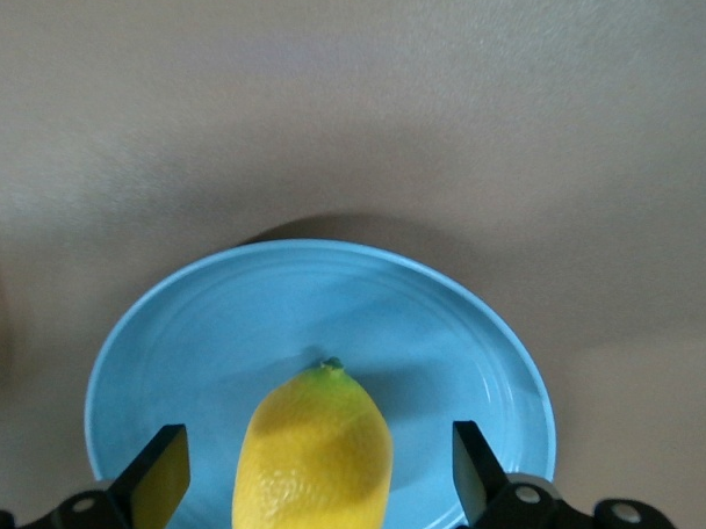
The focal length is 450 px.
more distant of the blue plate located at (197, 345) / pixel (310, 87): blue plate located at (197, 345)
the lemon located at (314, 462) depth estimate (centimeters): 15.7
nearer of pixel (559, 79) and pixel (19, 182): pixel (559, 79)
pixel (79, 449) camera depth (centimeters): 23.5
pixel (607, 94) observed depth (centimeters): 16.8
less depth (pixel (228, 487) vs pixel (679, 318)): pixel (679, 318)
